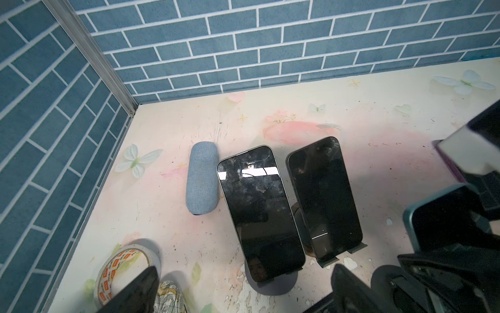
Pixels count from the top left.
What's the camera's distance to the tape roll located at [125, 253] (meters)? 0.302
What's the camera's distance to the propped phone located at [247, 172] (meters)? 0.207
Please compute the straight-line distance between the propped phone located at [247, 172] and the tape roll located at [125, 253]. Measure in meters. 0.263
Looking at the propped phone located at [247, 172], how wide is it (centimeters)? 6.9
